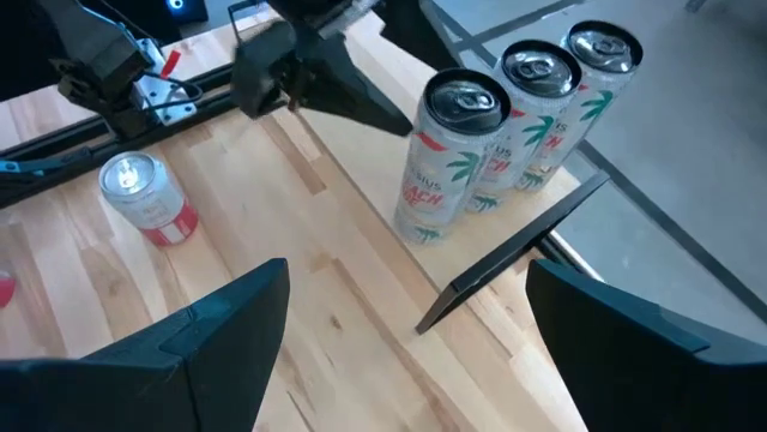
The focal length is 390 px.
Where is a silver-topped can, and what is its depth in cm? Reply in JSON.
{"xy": [603, 46], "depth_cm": 27.6}
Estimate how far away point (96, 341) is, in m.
0.436
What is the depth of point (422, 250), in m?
0.358
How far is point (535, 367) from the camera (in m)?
0.458
